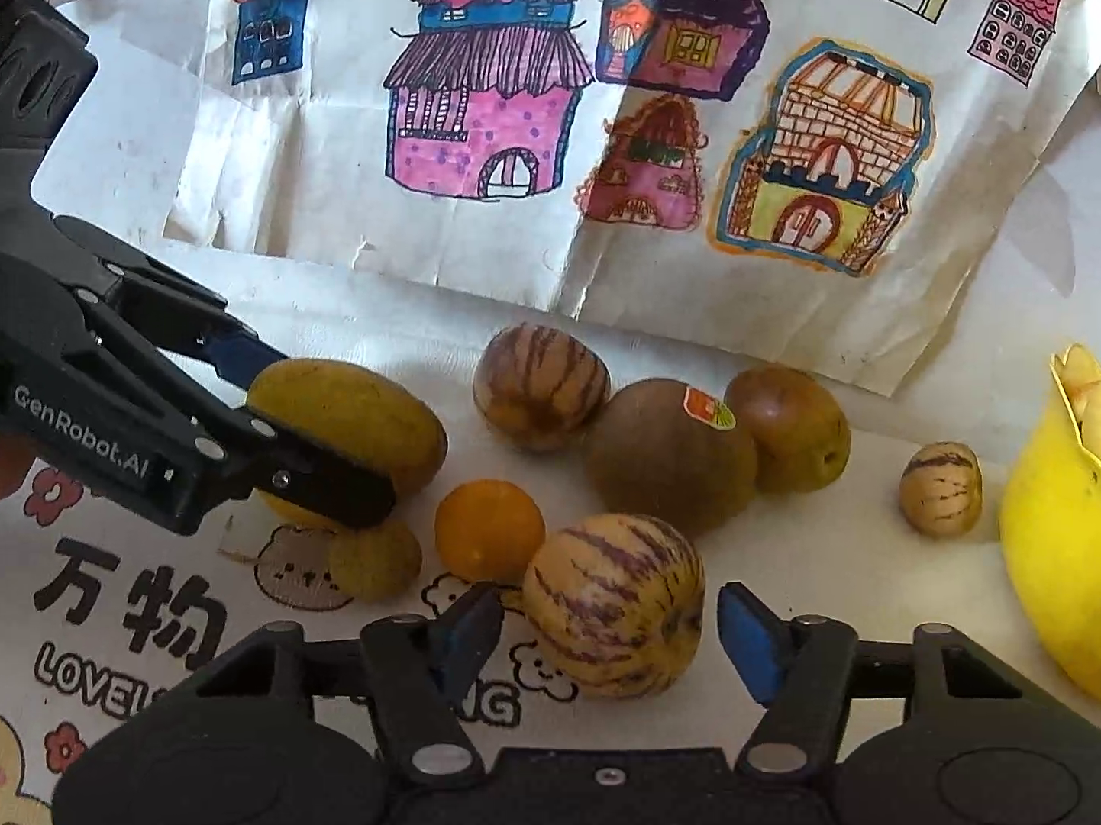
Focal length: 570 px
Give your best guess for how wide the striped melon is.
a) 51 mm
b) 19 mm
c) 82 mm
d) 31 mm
a

